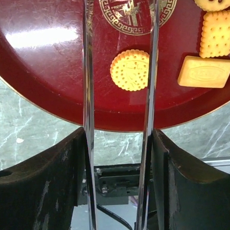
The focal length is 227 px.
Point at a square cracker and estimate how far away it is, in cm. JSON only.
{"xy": [218, 32], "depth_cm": 21.8}
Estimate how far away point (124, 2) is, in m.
0.20
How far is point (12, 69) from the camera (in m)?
0.23
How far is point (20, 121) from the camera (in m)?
0.30
